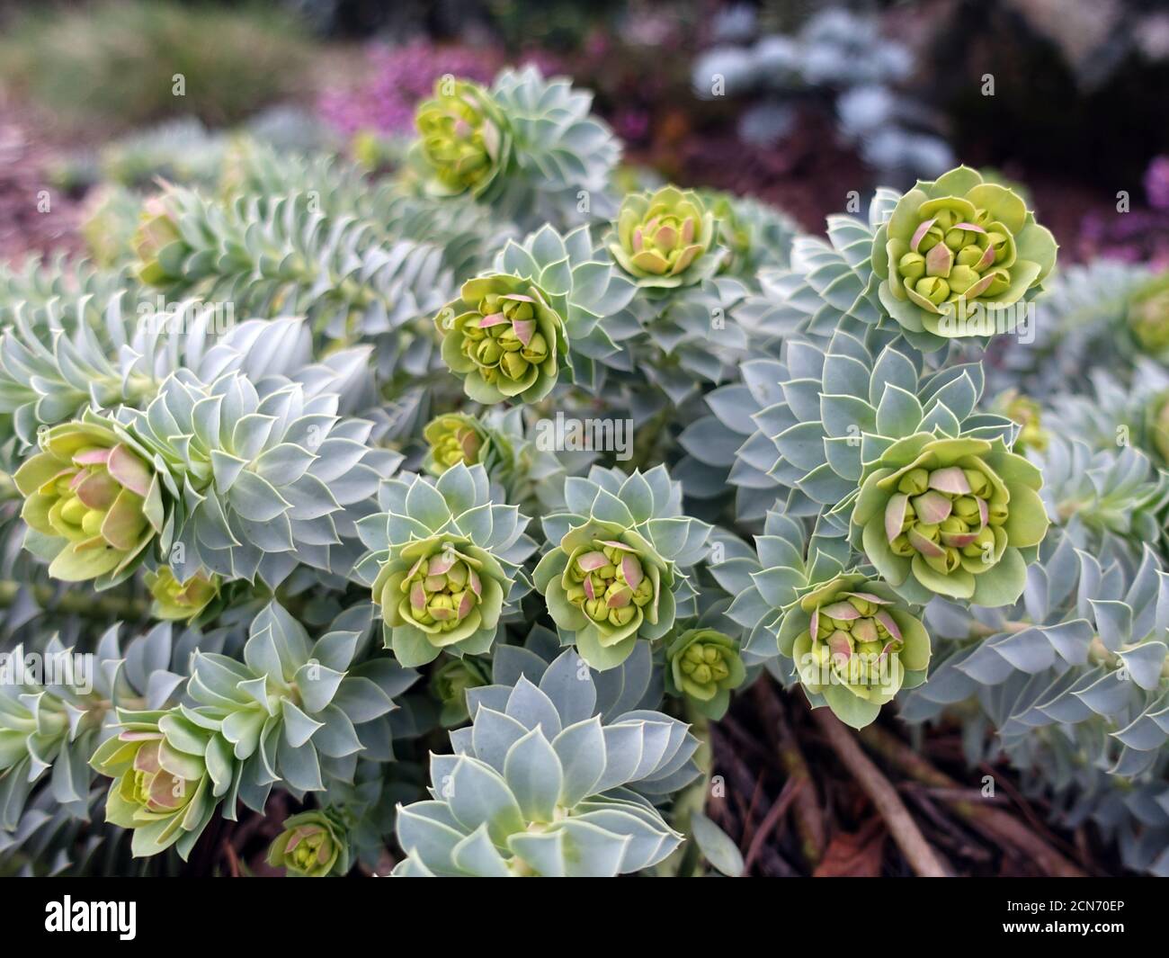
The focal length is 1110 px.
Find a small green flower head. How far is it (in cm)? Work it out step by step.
Pixel: (953, 517)
Opposite edges: (861, 494), (1039, 541)
Span in pixels = √((1039 − 861)² + (541 − 494)²) = 184 px
Actual span ≈ 5.0 cm
Distance = focal length × actual span / span in pixels = 1110 × 5.0 / 184 = 30.2 cm
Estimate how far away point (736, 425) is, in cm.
37.5
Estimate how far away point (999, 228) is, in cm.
32.8
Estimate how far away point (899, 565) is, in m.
0.308
